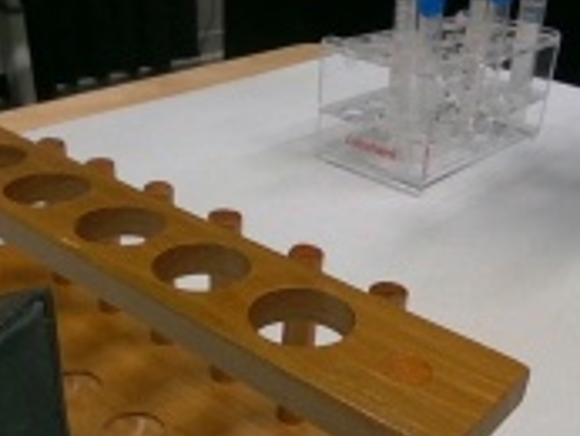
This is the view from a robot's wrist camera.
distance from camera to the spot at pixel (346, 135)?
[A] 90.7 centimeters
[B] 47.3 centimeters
[B] 47.3 centimeters
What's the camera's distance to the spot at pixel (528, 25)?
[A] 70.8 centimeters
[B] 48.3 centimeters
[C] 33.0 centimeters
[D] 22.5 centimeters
[B] 48.3 centimeters
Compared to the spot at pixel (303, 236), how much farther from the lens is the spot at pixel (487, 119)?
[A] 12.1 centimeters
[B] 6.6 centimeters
[A] 12.1 centimeters
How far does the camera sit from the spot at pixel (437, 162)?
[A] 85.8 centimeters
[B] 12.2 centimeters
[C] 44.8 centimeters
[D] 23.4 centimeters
[C] 44.8 centimeters
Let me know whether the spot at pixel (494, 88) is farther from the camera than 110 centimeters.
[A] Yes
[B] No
[B] No
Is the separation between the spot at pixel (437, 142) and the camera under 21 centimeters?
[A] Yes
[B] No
[B] No
